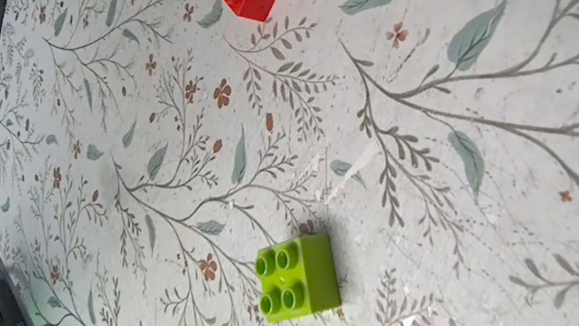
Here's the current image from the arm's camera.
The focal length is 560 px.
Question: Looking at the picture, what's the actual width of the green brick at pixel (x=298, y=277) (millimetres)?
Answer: 36 millimetres.

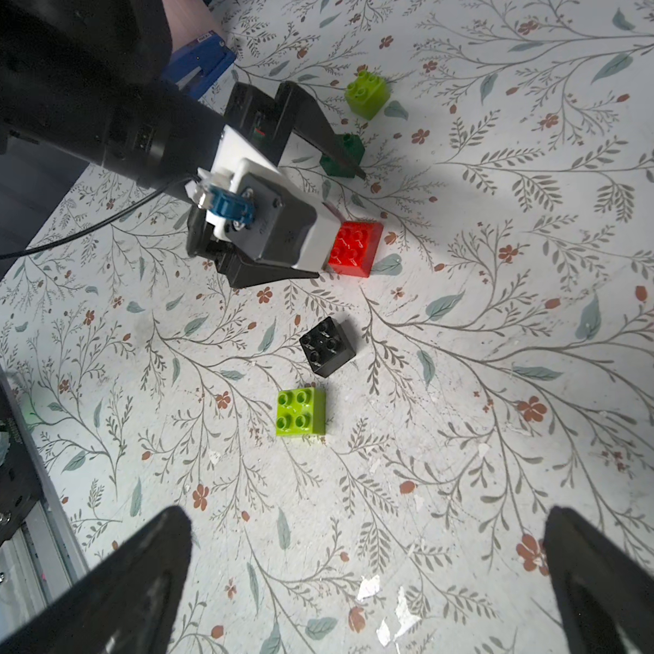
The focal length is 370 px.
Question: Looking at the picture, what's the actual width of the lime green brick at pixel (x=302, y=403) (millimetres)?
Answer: 36 millimetres.

